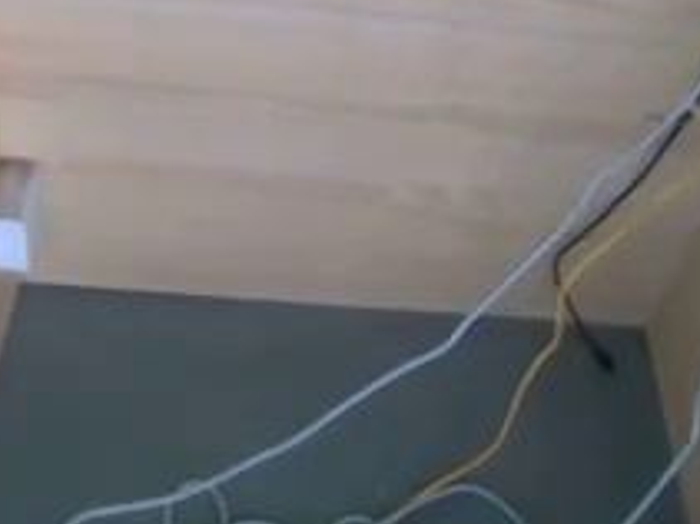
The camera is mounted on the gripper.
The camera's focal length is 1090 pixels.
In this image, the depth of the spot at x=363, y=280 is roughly 129.8 cm.
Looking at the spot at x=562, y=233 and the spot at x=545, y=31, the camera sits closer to the spot at x=545, y=31.
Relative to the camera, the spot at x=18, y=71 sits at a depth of 104.4 cm.
